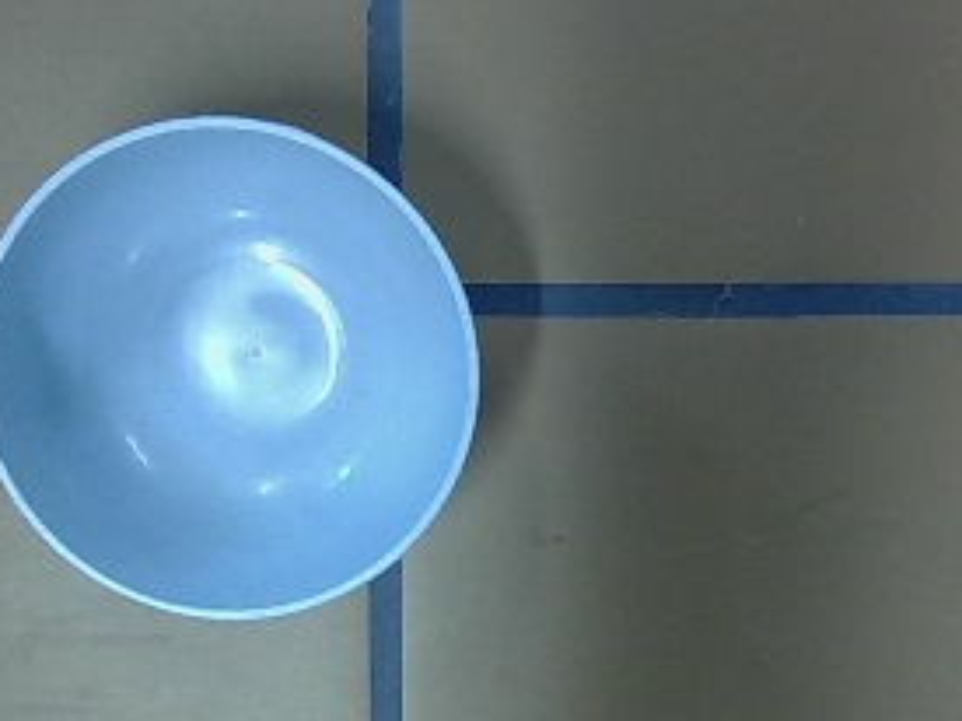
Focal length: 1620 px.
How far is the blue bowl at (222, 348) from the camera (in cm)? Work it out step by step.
Real size ≈ 13.6 cm
Opposite edges: (225, 120), (225, 617)
Apparent size = 617 - 120 = 497 px
Depth = focal length · real size / apparent size = 1620 · 13.6 / 497 = 44.3 cm
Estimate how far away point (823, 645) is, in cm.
50.4
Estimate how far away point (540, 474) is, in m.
0.497
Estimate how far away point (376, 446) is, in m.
0.476
